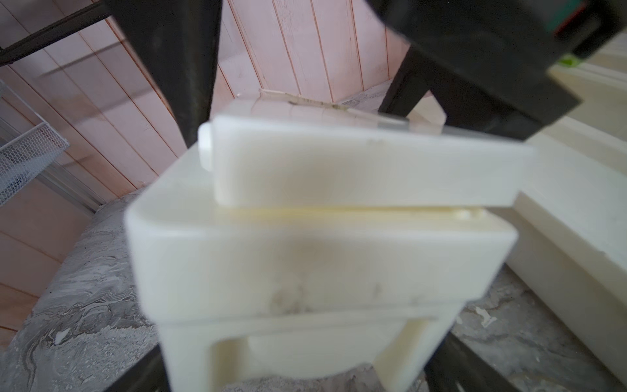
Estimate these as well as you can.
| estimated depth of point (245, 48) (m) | 0.434 |
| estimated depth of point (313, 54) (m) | 0.464 |
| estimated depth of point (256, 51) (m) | 0.441 |
